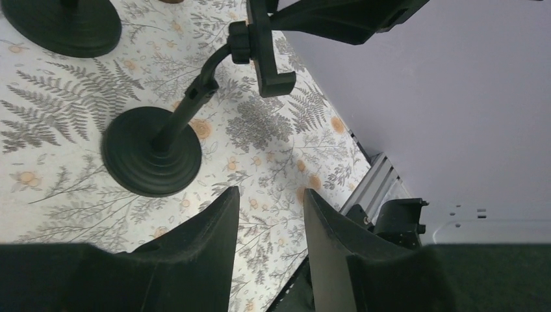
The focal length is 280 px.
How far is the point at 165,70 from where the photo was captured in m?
0.388

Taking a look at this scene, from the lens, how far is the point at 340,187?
0.536 metres

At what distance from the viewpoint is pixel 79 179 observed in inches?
10.89

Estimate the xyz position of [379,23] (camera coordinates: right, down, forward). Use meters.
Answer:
(0.073, -0.096, 0.197)

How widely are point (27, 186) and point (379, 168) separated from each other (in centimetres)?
61.9

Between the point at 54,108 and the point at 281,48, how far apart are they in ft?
1.398

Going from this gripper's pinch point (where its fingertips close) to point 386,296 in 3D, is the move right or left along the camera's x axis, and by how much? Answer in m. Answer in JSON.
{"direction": "right", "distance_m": 0.022}

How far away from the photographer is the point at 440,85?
56.7cm

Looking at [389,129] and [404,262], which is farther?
[389,129]

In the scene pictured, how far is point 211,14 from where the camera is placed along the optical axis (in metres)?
0.491

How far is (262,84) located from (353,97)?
1.772 feet

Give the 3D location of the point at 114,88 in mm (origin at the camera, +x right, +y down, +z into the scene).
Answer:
(-195, -85, 334)

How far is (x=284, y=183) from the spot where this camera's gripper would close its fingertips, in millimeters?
301

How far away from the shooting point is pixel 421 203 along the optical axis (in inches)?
14.83

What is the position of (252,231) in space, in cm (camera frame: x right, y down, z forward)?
(-3.3, 9.9, 37.9)

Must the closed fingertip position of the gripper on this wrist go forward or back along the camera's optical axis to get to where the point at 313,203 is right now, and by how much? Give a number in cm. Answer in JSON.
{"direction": "back", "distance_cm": 3.1}

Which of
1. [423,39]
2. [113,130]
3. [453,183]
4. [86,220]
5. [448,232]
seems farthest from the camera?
[453,183]

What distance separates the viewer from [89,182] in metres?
0.281

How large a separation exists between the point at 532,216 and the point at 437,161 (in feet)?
1.169

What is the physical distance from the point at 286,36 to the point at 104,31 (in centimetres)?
40.2

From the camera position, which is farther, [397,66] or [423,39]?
[397,66]

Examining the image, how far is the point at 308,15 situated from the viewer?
19.5 cm

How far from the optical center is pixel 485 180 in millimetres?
601

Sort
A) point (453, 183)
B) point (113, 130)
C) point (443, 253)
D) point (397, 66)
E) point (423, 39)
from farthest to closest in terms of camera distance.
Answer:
point (453, 183)
point (397, 66)
point (423, 39)
point (113, 130)
point (443, 253)

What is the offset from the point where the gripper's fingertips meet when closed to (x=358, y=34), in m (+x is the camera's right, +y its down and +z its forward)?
(0.066, -0.116, 0.066)

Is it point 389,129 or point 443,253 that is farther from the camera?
point 389,129

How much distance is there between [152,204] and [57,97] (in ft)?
0.489
